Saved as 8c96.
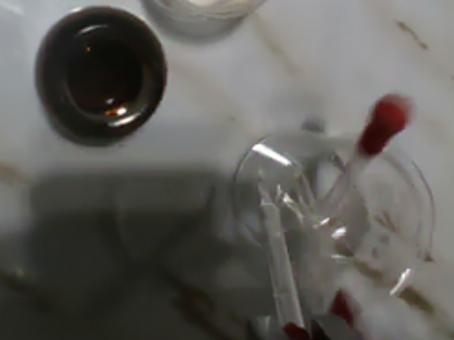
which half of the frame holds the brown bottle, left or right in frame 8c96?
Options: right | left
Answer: left
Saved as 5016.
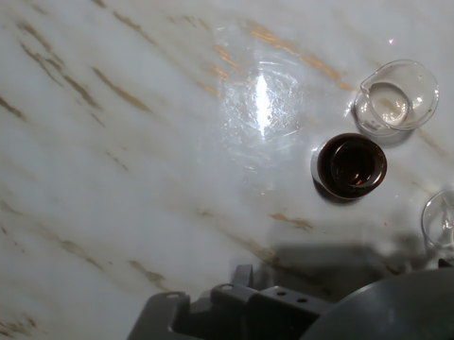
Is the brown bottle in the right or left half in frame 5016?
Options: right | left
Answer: right
